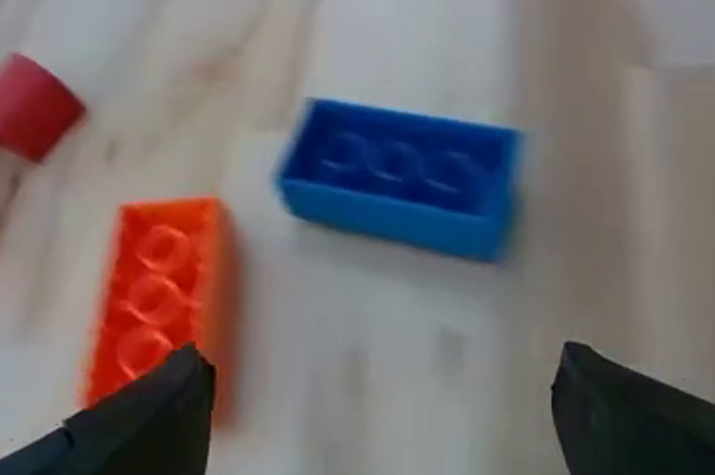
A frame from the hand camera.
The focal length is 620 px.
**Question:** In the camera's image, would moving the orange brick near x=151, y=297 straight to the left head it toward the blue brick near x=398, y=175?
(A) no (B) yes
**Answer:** (A) no

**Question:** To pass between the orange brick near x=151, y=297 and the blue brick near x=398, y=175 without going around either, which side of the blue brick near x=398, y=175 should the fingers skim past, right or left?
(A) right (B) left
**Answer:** (B) left

